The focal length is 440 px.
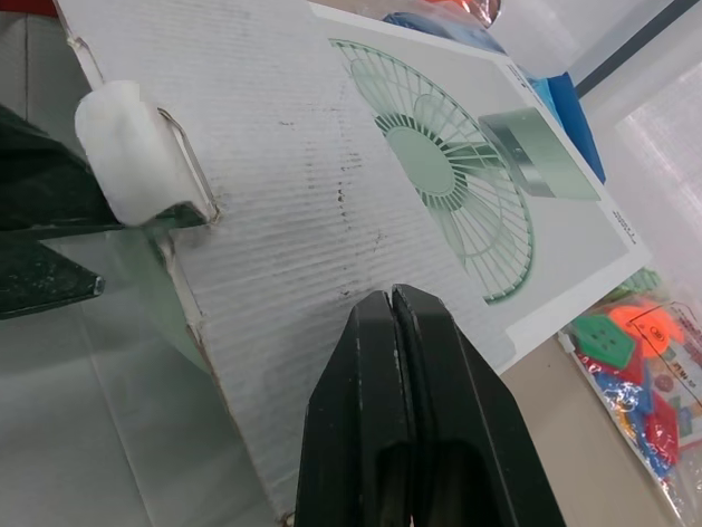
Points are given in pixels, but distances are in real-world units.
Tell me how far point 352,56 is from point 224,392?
0.132 meters

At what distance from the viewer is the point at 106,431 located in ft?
0.417

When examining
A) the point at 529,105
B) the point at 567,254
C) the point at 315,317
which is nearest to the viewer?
the point at 315,317

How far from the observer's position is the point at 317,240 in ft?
0.362

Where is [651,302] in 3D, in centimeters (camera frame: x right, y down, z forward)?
(23.4, 3.0, 33.5)

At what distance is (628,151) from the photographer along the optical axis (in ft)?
1.811

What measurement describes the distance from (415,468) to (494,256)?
103 millimetres

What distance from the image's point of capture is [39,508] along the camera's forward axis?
0.367ft

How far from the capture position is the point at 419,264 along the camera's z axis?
125mm

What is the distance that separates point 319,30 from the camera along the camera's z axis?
0.149 meters

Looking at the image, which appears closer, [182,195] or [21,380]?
[182,195]

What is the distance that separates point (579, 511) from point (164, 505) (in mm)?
192

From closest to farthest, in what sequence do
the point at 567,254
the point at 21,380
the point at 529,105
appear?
the point at 21,380 → the point at 567,254 → the point at 529,105

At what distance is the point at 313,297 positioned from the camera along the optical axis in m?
0.102

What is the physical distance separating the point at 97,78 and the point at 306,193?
52mm

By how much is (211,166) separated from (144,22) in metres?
0.046

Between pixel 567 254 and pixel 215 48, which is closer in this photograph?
pixel 215 48

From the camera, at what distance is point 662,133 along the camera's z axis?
525 mm

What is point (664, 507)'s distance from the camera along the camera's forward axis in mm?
245

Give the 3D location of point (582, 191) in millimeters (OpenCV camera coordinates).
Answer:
(109, -34, 204)

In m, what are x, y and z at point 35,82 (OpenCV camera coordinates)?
(-0.125, -0.072, 0.174)

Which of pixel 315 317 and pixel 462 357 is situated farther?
pixel 315 317

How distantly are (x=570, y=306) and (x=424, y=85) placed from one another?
0.346ft
